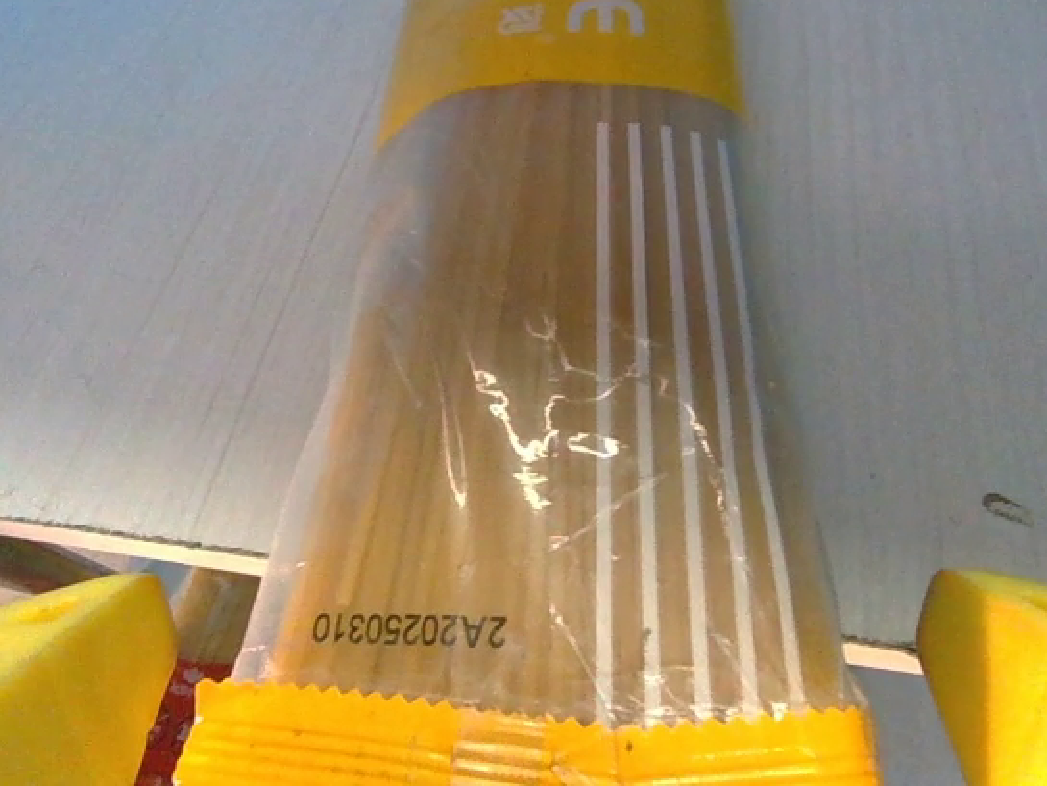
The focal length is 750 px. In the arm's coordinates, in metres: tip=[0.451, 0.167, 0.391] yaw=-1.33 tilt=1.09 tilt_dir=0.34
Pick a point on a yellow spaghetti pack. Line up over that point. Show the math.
Yellow spaghetti pack: at (544, 573)
Where the gripper would land: (547, 616)
Offset right in the image ≈ 0.000 m
Offset up in the image ≈ 0.006 m
Image right, in the arm's axes = (cos(yaw), sin(yaw)) = (cos(-1.33), sin(-1.33)) = (0.238, -0.971)
Image up, in the arm's axes = (-sin(yaw), cos(yaw)) = (0.971, 0.238)
Move = offset right × image right + offset up × image up = 0.000 × (0.238, -0.971) + 0.006 × (0.971, 0.238) = (0.006, 0.001) m
New position = tip + move = (0.451, 0.167) + (0.006, 0.001) = (0.457, 0.168) m
Distance to move = √(0.006² + 0.001²) = 0.006 m
Lined up already (within 0.02 m)? 0.006 < 0.02, so yes
